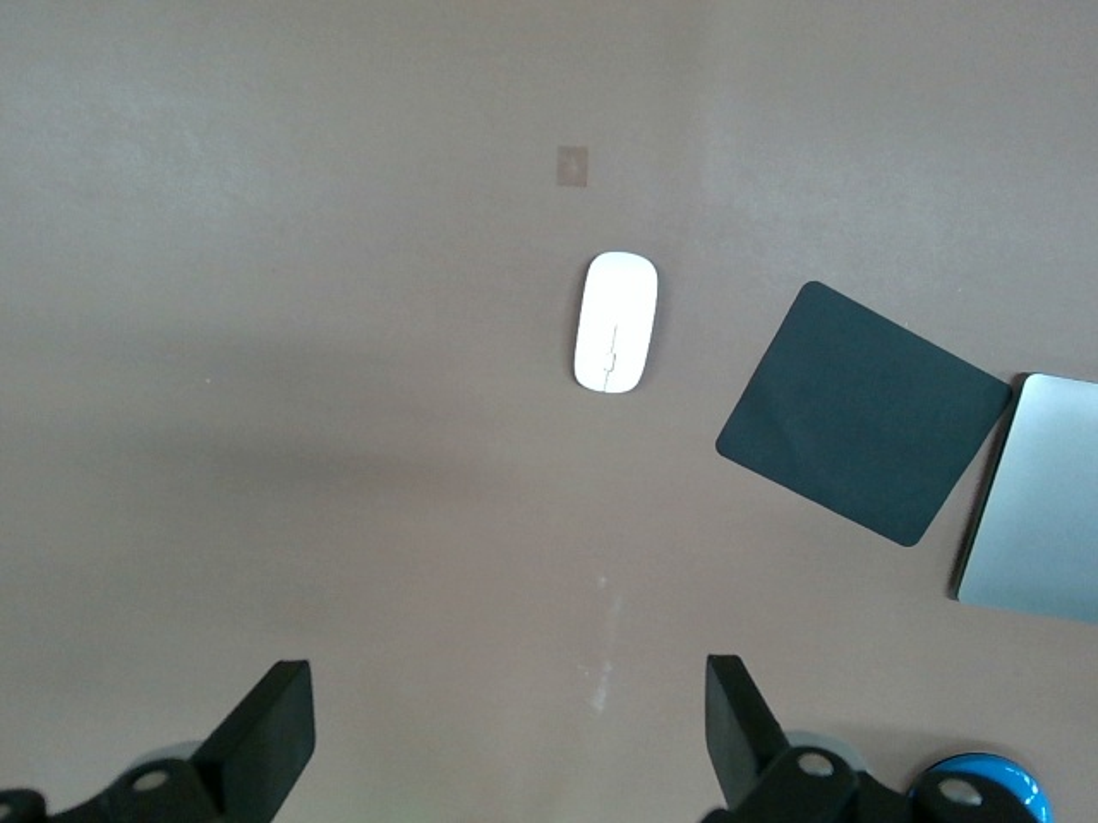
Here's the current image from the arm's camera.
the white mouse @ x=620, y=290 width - 5.6 cm
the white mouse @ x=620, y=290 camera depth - 52.3 cm
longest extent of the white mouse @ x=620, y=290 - 11.1 cm
